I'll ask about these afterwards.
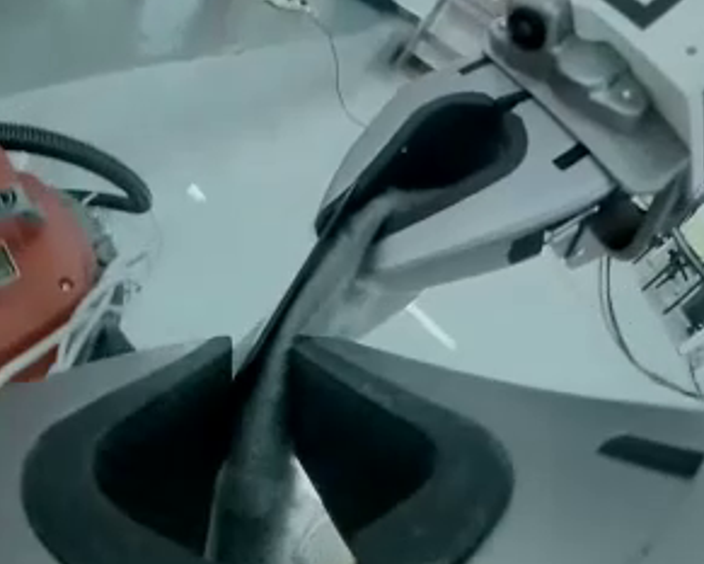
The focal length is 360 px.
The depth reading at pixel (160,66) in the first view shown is 26 in.
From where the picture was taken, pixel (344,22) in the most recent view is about 63 in away.
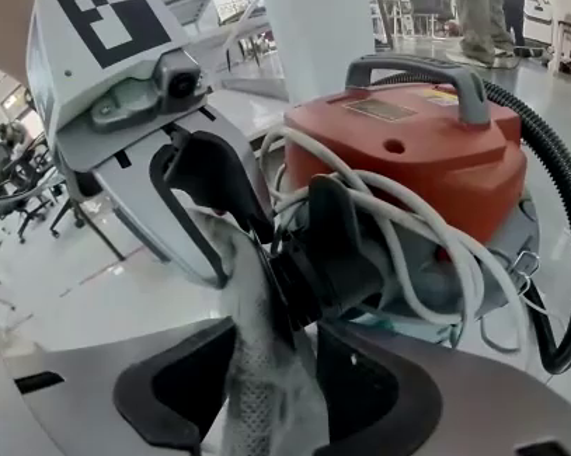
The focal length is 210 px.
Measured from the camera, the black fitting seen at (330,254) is 5 in away.
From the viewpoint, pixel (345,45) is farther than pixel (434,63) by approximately 15 in.
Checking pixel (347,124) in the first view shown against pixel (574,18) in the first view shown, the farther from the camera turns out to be pixel (347,124) in the first view shown.
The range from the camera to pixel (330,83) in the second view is 22 in.
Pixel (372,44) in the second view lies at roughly 20 in from the camera.
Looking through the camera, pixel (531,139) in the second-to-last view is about 5 in away.
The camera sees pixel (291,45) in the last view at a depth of 20 in.
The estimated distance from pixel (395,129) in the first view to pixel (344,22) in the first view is 76 in.
